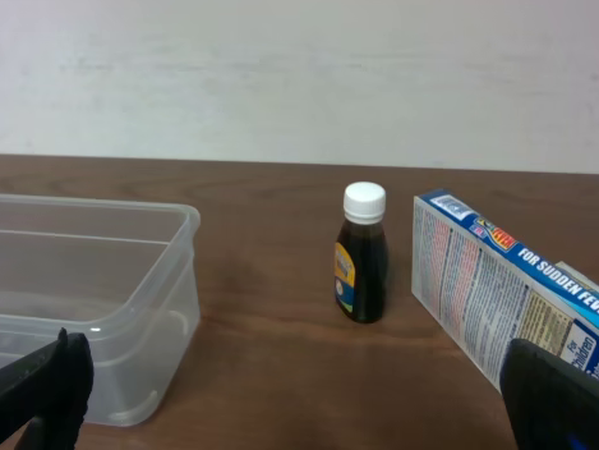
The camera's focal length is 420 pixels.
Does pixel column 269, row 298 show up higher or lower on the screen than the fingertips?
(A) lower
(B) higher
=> B
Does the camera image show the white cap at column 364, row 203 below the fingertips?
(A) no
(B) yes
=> A
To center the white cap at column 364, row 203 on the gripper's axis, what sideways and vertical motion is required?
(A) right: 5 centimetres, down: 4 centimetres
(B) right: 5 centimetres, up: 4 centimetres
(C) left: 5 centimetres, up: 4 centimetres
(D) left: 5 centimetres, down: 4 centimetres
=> A
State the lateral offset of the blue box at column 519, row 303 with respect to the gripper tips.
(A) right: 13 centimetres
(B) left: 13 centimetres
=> A
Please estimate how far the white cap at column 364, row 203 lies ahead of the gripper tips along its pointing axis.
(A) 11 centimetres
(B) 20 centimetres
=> B
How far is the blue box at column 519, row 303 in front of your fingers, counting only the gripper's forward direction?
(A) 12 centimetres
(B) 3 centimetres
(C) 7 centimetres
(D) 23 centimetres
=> A
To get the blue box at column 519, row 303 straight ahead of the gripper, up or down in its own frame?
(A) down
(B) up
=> A
